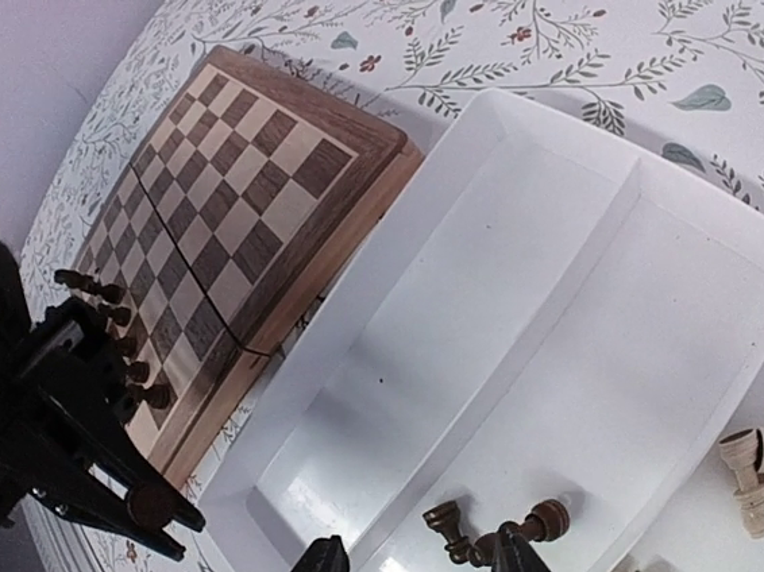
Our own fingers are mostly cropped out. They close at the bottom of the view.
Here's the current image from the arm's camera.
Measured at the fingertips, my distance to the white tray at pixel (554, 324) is 12 cm.
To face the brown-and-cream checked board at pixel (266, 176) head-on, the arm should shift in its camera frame up.
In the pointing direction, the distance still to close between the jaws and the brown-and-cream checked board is 21 cm.
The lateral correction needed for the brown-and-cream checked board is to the left.
